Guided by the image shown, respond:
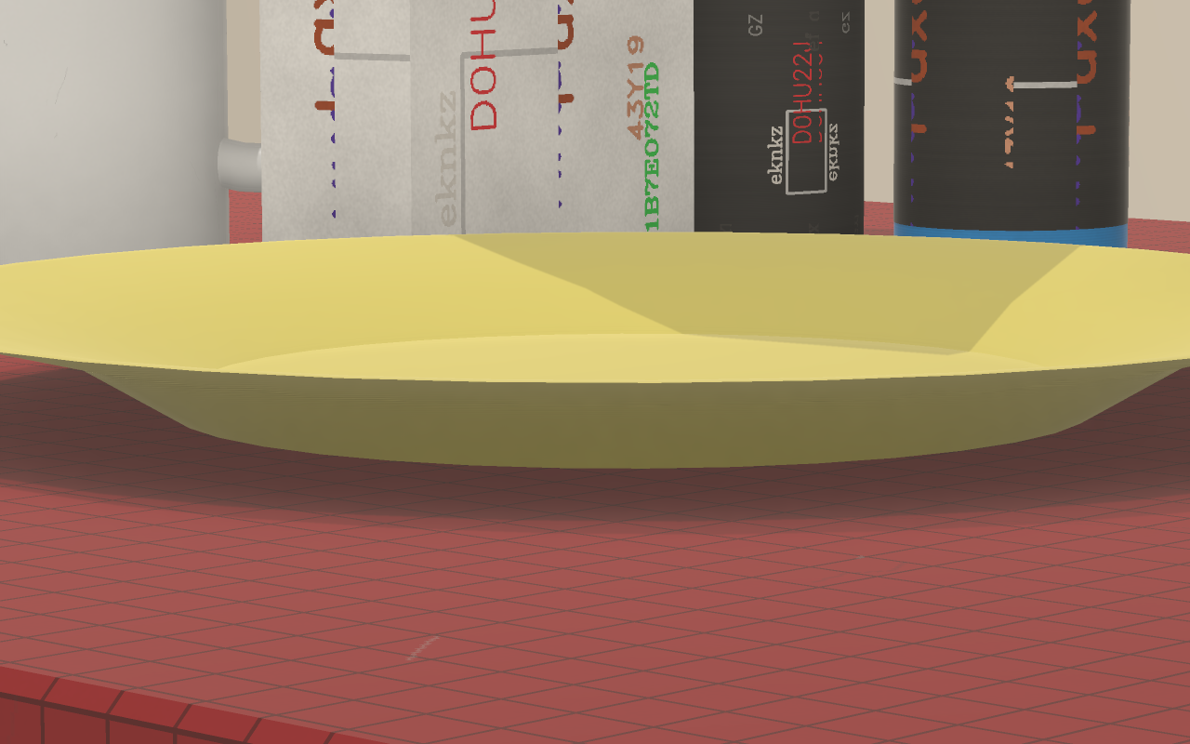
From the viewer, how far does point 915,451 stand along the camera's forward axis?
0.575 metres

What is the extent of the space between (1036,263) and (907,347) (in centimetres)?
4.1

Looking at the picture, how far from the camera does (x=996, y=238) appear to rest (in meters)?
0.769

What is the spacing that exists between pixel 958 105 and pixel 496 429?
0.234 metres

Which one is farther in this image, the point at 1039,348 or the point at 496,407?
the point at 1039,348

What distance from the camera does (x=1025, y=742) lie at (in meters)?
0.384

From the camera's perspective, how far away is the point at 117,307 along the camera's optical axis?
668 mm

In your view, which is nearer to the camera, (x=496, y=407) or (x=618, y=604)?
(x=618, y=604)

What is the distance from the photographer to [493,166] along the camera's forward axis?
772 millimetres

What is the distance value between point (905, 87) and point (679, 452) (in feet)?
0.762

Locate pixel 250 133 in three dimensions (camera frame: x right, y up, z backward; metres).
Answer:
(-0.432, 0.299, -5.288)

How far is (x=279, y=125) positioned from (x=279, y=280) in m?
0.075

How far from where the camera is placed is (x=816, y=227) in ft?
2.778

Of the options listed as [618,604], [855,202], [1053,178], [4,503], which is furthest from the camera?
[855,202]

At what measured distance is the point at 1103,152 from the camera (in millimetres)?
773

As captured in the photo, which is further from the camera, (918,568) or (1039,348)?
(1039,348)

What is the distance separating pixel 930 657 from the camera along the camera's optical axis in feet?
1.398

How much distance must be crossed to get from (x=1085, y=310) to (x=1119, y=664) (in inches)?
10.03

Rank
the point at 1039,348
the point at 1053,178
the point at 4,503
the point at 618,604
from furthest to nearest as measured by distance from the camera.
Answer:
the point at 1053,178
the point at 1039,348
the point at 4,503
the point at 618,604

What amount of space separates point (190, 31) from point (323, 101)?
2.64 inches

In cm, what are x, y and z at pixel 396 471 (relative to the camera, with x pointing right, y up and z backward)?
(-2.7, -1.3, -56.3)

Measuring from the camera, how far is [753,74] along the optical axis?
2.743 feet

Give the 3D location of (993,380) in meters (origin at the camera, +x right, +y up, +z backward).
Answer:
(0.051, -0.001, -0.538)
